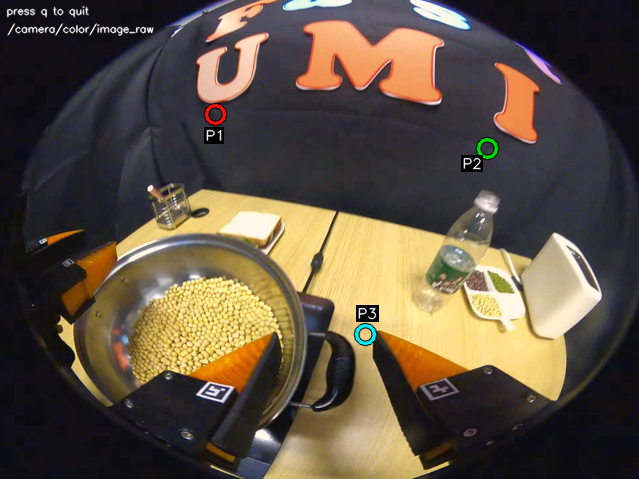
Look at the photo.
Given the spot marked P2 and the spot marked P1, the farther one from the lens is the spot marked P1.
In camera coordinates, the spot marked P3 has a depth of 28.0cm.
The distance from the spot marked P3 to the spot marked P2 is 58.4cm.
